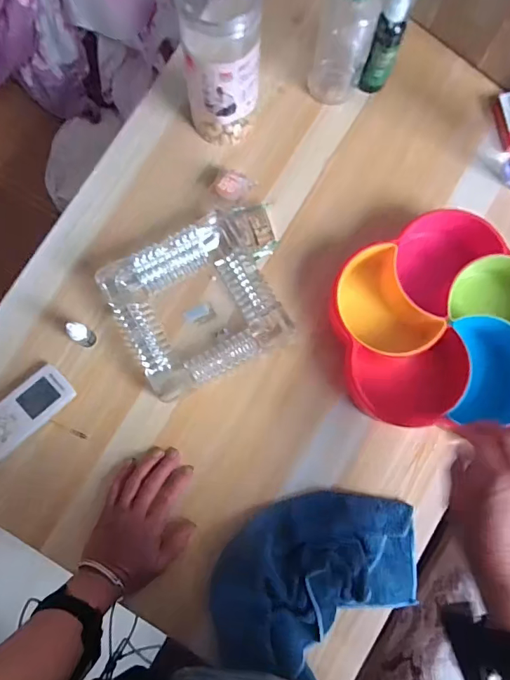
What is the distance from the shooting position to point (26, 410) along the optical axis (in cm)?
50.5

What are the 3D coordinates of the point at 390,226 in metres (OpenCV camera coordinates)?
(0.176, -0.144, 0.612)

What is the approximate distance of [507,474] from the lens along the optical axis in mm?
375

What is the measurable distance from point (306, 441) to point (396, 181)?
0.364 m

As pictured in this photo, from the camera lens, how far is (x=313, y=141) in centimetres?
63.2

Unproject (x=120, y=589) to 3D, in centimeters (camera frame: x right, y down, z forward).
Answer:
(-14.5, 26.9, 44.3)

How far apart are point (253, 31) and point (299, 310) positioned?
0.943 ft

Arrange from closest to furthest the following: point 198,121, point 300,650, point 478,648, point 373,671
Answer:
point 478,648 → point 300,650 → point 198,121 → point 373,671

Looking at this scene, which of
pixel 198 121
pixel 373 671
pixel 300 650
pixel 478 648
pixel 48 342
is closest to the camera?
pixel 478 648

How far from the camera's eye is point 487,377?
1.786 feet

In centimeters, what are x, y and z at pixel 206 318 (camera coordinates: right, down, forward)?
(-6.1, -2.4, 56.1)

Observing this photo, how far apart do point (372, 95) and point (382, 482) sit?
515mm

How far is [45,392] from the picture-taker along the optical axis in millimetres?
513

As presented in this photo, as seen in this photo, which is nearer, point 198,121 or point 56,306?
point 56,306

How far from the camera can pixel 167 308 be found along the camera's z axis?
22.18 inches

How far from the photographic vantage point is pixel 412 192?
62.3cm

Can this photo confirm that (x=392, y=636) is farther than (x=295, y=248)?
Yes

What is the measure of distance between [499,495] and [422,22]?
63.7 centimetres

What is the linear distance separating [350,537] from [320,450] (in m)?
0.105

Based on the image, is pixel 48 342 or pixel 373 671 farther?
pixel 373 671

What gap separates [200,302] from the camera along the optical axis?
566 mm

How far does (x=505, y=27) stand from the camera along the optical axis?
60.0cm

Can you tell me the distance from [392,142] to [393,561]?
537 millimetres
